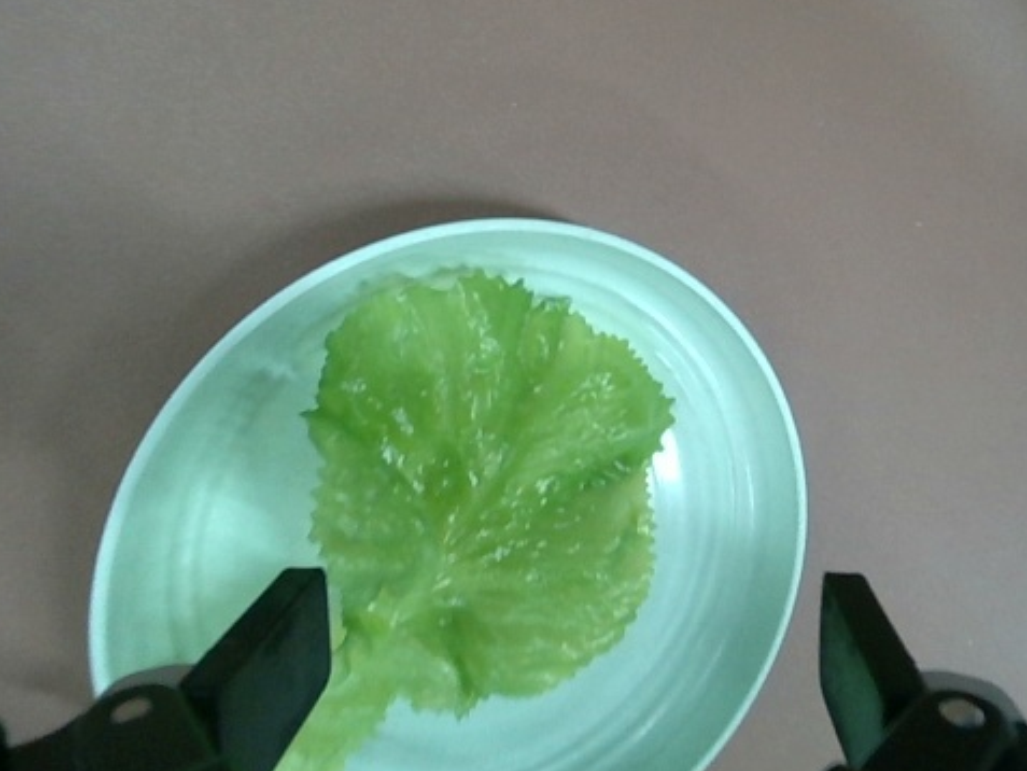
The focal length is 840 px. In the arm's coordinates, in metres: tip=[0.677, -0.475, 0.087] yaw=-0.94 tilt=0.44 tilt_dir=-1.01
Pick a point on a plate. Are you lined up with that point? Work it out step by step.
Plate: pixel (216, 494)
Where the gripper would land: (498, 528)
Error right in the picture ≈ -0.064 m
Error up in the picture ≈ 0.014 m
Picture right, in the arm's axes = (cos(yaw), sin(yaw)) = (cos(-0.94), sin(-0.94)) = (0.590, -0.808)
Picture up, in the arm's axes = (-sin(yaw), cos(yaw)) = (0.808, 0.590)
Move = error right × picture right + error up × picture up = -0.064 × (0.590, -0.808) + 0.014 × (0.808, 0.590) = (-0.026, 0.060) m
New position = tip + move = (0.677, -0.475) + (-0.026, 0.060) = (0.651, -0.415) m
Distance to move = √((-0.026)² + 0.060²) = 0.065 m
Lined up (within 0.02 m)? 0.065 ≥ 0.02, so no
